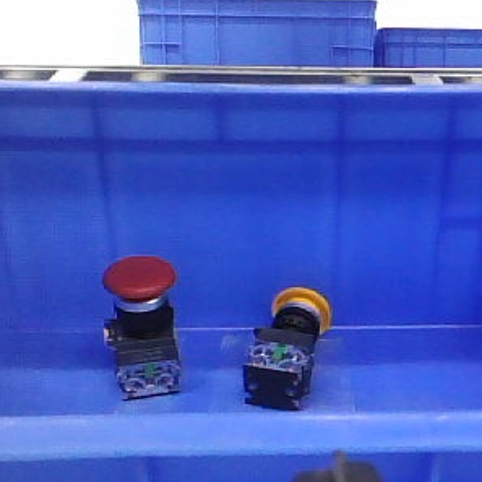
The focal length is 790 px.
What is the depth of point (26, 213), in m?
0.450
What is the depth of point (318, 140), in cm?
44.0
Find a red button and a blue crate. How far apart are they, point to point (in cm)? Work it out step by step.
Red button: pixel (138, 278), depth ≈ 41.0 cm
Blue crate: pixel (185, 31), depth ≈ 105.3 cm
Gap in the image plane ≈ 36.3 cm
Depth gap = 105.3 - 41.0 = 64.3 cm
Distance = √(gap in the image plane² + depth gap²) = √(36.3² + 64.3²) = 73.8 cm
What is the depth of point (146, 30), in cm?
105.2
